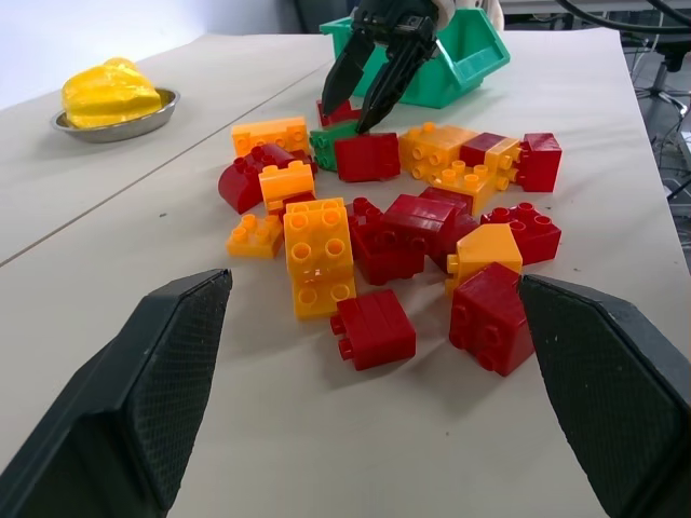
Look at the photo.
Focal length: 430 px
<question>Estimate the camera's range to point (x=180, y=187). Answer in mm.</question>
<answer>around 331 millimetres</answer>
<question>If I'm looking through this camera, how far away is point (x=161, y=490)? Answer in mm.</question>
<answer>around 65 millimetres</answer>
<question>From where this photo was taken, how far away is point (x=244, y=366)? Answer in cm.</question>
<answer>around 19 centimetres</answer>
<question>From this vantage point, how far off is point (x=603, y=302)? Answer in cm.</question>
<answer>around 7 centimetres</answer>
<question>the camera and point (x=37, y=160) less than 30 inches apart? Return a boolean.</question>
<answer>true</answer>
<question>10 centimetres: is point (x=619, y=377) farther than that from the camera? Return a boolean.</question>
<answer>false</answer>
